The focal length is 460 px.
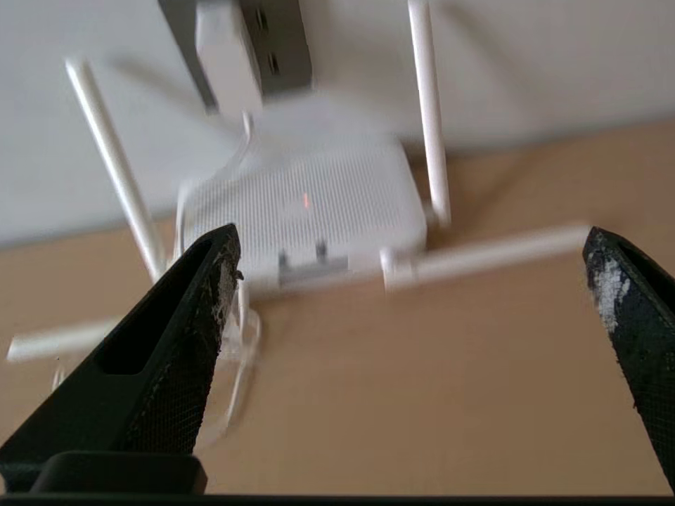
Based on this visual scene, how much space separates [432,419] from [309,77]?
0.275 metres

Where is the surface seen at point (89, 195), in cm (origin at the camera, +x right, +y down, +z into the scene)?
(-23.2, -5.4, 44.9)

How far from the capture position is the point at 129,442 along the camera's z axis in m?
0.064

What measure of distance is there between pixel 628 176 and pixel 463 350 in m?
0.212

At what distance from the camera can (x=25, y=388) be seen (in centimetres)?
36.4

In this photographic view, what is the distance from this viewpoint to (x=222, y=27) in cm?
29.3

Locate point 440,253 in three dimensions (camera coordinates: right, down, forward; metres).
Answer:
(0.082, 0.000, 0.356)

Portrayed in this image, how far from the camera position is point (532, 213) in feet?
1.184

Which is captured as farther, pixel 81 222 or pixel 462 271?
pixel 81 222

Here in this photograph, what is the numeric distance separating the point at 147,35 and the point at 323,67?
0.131m

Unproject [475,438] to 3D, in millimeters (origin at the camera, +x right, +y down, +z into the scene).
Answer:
(87, 117, 279)

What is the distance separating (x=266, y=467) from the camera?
0.295 m

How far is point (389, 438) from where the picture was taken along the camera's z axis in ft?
0.950

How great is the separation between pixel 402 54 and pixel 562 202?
0.182 metres

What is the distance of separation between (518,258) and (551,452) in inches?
5.49

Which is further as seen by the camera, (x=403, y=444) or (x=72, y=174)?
(x=72, y=174)

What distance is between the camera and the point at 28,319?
399 millimetres

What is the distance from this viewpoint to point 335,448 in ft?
0.961

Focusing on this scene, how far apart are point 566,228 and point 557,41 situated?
18.7 cm

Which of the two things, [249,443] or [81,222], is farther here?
[81,222]

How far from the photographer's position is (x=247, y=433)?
0.310m
